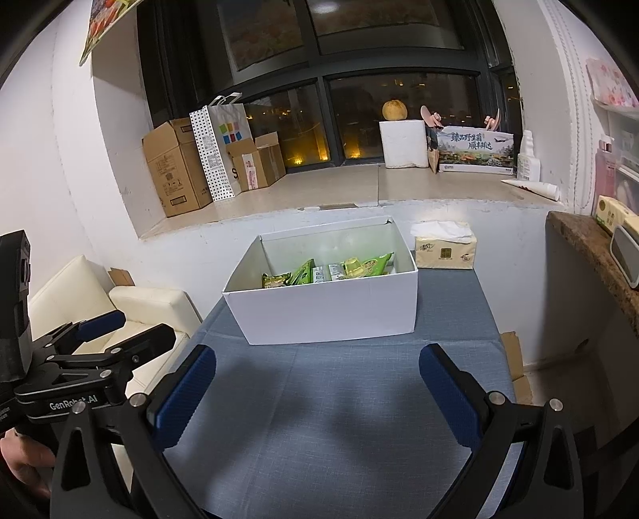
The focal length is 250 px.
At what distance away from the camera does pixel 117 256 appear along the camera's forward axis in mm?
916

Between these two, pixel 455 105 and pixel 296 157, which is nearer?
pixel 455 105

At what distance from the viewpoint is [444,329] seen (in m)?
0.35

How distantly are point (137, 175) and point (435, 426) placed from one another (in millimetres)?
1178

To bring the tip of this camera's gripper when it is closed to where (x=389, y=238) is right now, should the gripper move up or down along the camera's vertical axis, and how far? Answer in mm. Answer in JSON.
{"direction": "up", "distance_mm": 113}

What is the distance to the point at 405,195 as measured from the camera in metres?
0.53

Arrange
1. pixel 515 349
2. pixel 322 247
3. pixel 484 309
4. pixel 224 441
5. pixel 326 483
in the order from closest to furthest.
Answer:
1. pixel 326 483
2. pixel 224 441
3. pixel 484 309
4. pixel 322 247
5. pixel 515 349

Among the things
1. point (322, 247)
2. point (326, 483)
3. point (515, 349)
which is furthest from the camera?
point (515, 349)

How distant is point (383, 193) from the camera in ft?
1.86

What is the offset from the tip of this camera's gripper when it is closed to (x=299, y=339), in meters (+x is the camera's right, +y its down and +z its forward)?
(-0.026, 0.067, 0.260)

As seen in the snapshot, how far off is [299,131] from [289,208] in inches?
23.68

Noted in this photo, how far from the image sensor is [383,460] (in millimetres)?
214

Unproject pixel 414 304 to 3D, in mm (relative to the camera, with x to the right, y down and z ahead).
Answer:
(142, 41, 329)

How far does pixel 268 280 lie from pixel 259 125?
87.4 centimetres

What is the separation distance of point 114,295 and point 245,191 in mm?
896

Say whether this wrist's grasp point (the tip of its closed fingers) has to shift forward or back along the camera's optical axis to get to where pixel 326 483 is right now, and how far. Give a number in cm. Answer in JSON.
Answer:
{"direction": "forward", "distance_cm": 7.5}

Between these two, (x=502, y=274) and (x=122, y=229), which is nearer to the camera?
(x=502, y=274)

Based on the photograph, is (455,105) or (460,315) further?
(455,105)

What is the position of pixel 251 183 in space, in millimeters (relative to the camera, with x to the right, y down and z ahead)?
(-250, -366, 902)

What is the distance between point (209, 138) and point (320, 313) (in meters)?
0.81

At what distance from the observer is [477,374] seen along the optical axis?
26.9 cm

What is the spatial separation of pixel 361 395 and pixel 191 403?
10.47 inches

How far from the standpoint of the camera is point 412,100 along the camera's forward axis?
2.500 feet

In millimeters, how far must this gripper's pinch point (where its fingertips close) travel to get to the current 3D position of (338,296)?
201

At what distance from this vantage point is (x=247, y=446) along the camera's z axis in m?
0.26

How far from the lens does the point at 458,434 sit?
0.213 feet

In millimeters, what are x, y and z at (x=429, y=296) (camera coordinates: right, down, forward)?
(212, 39, 422)
